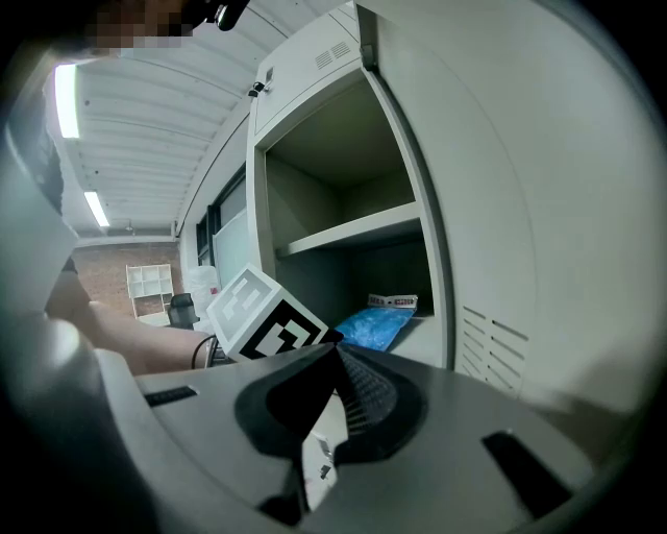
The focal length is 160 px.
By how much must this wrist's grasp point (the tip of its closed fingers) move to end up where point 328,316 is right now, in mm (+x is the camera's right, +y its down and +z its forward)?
(-13, 83, 312)

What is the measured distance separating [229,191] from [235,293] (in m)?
2.720

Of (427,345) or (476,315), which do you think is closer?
(476,315)

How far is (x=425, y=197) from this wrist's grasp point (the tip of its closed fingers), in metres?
0.143

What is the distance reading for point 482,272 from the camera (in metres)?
0.078

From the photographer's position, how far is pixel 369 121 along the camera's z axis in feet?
0.828

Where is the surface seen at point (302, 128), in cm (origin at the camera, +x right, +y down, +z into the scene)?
(-6.2, -25.9, 23.7)

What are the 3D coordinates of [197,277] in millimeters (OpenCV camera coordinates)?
(-1191, 96, 1098)

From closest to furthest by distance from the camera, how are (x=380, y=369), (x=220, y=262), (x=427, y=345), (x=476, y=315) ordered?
1. (x=380, y=369)
2. (x=476, y=315)
3. (x=427, y=345)
4. (x=220, y=262)

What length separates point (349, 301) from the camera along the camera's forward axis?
21.71 inches

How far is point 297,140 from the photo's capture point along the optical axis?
0.267 meters

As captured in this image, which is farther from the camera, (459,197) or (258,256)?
(258,256)

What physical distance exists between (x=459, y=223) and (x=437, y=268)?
4.2cm

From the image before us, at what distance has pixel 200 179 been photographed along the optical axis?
1.735 metres

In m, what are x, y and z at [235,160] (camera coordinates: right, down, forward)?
(-1.291, -1.366, 1.585)

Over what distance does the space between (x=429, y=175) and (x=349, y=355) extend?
159mm

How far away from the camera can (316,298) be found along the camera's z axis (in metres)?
0.380

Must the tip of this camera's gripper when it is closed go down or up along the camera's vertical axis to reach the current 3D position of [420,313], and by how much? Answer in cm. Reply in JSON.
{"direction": "down", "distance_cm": 6.7}

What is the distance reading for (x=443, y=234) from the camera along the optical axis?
0.120 meters

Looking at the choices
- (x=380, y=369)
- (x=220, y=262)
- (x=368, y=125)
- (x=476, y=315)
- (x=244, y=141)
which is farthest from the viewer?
(x=220, y=262)

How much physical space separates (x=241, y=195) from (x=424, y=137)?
2349 millimetres

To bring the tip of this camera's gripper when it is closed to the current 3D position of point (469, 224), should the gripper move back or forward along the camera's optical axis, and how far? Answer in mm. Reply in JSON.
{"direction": "back", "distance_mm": 23}

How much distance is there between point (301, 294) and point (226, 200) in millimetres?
2717

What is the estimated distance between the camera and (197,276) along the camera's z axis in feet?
3.607

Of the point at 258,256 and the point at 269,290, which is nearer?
the point at 269,290

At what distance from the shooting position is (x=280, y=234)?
30.8cm

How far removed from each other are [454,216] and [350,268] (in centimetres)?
51.1
